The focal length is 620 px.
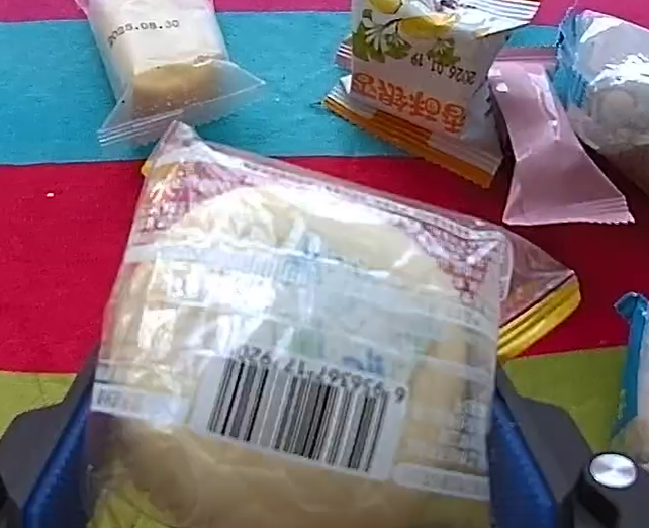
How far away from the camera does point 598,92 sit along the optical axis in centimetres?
16.3

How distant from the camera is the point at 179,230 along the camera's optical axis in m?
0.107

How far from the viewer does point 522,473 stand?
87mm

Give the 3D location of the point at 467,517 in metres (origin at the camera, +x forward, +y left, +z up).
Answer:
(0.099, -0.025, -0.044)

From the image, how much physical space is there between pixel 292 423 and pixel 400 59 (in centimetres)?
11.5

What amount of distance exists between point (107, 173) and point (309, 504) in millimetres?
128

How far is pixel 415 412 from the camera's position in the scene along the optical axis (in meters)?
0.099

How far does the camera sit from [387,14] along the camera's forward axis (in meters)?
0.167

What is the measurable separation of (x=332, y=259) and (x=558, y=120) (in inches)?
3.90

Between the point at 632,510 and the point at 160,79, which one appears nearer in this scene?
the point at 632,510

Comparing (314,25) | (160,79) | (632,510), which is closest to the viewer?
(632,510)

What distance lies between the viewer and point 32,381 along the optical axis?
15.5 centimetres

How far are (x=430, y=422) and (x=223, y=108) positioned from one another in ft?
0.407

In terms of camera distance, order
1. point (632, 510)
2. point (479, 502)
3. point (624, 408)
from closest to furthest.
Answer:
point (632, 510) < point (479, 502) < point (624, 408)

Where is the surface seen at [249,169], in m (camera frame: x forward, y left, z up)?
(0.113, 0.014, 0.017)

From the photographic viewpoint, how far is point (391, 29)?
16.7 cm

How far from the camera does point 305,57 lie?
209 millimetres

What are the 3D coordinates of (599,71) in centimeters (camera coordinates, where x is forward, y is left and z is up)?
(16.5, -8.2, 5.5)

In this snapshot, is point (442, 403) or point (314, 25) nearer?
point (442, 403)

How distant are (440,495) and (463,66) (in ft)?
0.374

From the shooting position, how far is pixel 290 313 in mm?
101

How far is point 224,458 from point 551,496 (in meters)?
0.049

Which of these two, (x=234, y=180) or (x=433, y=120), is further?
(x=433, y=120)
